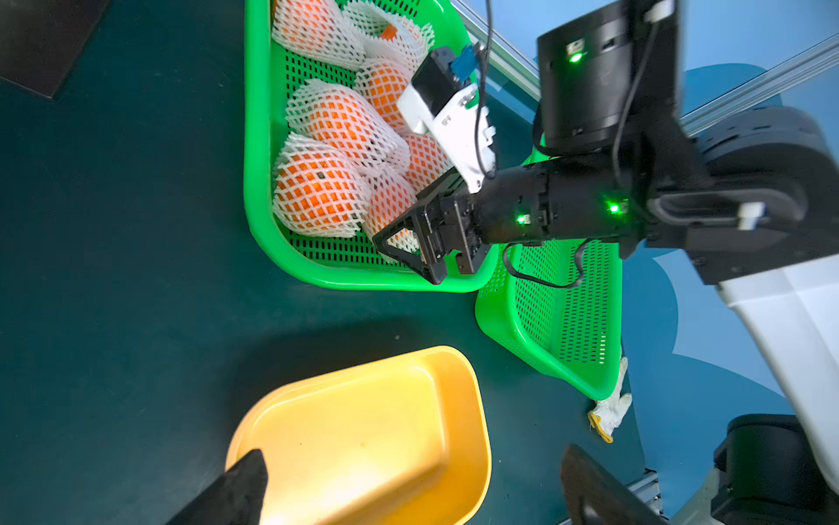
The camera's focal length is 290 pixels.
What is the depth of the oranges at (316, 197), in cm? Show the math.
Real size ≈ 8.0 cm
Opposite edges: (302, 234), (336, 148)
Size in the image = √((336 - 302)² + (234 - 148)²) = 92 px
Depth = focal length · real size / size in the image = 290 · 8.0 / 92 = 25.2 cm
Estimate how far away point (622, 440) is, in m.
0.610
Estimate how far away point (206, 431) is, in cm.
24.2
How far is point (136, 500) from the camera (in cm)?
21.4
